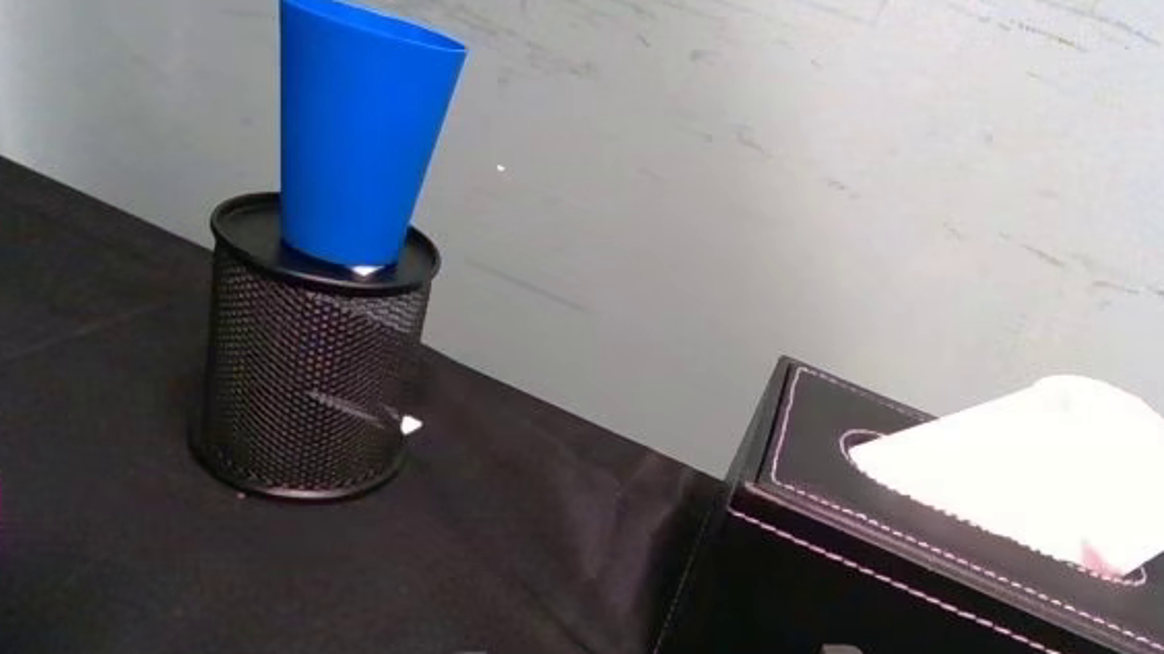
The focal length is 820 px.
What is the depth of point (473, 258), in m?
0.738
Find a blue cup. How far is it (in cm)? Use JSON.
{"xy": [370, 77], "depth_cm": 25.6}
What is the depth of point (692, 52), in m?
0.608
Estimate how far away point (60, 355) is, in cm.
35.5
